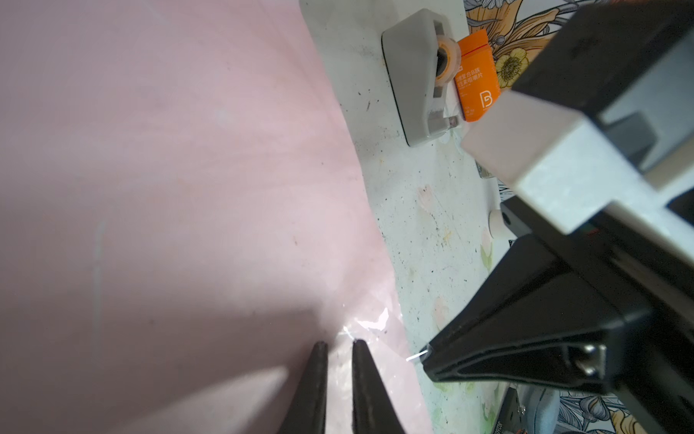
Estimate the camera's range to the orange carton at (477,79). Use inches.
14.8 inches.

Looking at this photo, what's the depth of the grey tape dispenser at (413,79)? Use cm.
26.5 centimeters.

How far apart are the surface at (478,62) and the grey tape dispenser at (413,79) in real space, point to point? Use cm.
17.4 centimeters.

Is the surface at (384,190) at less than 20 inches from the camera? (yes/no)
Yes.

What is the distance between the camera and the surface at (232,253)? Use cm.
7.3 centimeters.

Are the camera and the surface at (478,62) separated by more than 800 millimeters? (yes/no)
No.

